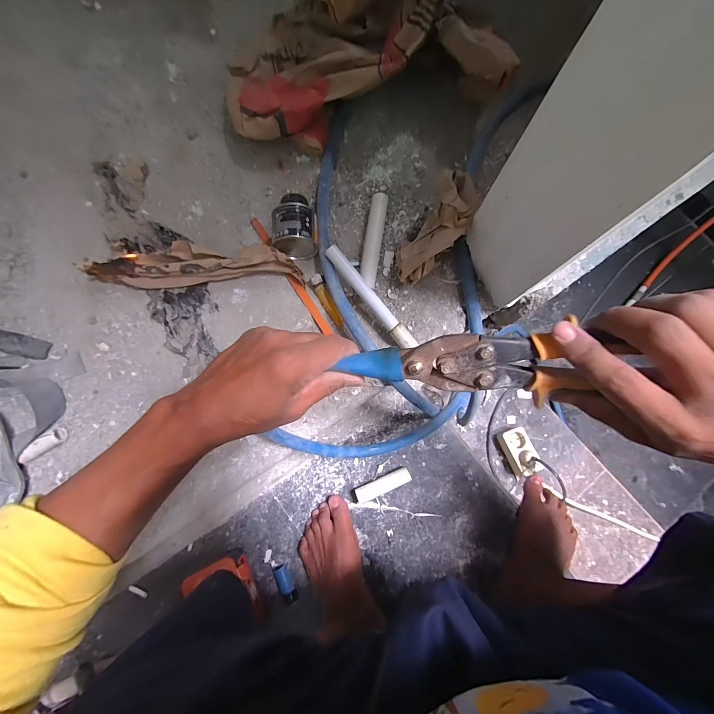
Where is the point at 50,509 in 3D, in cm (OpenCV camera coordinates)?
(-19.1, 9.5, 19.6)

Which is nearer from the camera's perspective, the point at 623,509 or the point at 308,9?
the point at 308,9

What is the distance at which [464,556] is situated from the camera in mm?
551

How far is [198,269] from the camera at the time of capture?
0.45 meters

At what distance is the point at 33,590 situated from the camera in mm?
176

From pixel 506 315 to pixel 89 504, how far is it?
573 millimetres

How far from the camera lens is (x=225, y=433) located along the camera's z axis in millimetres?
233

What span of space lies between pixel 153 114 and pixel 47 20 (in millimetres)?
291

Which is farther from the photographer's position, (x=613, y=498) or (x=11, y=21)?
(x=613, y=498)

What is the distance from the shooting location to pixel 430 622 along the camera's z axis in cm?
29.4

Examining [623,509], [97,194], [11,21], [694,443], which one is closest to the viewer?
[694,443]

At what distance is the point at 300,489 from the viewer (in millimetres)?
565

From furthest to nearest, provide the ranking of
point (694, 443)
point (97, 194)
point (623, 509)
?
point (623, 509) → point (97, 194) → point (694, 443)

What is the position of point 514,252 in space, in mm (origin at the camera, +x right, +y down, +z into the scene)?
(195, -129, 388)

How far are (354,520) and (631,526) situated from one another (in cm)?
70.2

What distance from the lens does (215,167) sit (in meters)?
0.52

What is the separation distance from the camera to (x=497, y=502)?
567 mm

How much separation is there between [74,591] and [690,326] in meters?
0.39

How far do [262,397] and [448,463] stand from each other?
45.7 cm

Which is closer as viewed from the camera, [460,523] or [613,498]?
[460,523]

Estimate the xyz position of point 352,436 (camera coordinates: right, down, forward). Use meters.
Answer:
(-0.009, 0.147, 0.584)

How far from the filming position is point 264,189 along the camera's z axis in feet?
1.70

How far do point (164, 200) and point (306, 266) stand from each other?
25.6cm
